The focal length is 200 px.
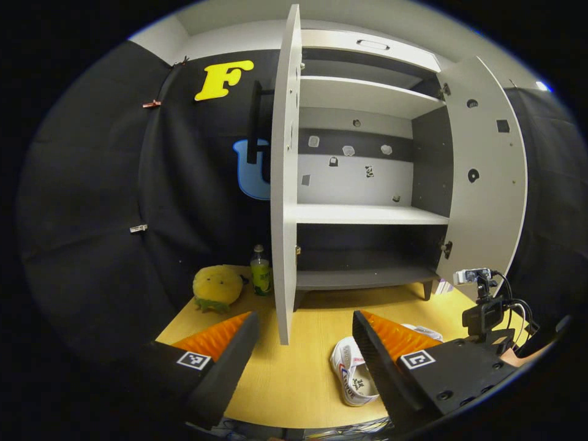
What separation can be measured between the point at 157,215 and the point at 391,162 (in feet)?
3.683

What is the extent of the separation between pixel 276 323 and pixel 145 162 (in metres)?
1.008

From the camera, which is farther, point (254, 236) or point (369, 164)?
point (254, 236)

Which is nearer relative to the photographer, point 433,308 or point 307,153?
point 433,308

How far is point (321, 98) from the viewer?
0.572 m

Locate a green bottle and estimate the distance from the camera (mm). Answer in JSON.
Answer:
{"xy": [260, 272], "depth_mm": 600}

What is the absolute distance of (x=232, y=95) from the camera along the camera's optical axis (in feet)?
2.472

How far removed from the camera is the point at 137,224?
2.381ft

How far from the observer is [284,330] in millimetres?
270

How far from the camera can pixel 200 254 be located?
924mm

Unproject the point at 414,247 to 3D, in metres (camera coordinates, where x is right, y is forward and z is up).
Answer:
(0.478, 0.664, -0.123)

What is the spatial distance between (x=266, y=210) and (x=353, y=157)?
46.3 centimetres

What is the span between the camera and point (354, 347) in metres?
0.327

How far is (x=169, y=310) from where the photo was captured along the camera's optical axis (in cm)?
83.2

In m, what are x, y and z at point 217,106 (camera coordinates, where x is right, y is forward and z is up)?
(-0.390, 0.767, 0.639)

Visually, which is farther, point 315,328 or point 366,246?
point 366,246

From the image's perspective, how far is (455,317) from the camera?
0.384 meters

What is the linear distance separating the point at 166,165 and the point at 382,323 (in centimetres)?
109.2

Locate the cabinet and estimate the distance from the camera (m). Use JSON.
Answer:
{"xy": [367, 214], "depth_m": 0.519}

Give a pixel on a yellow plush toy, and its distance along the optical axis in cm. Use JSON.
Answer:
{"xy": [218, 286], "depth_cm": 56.1}
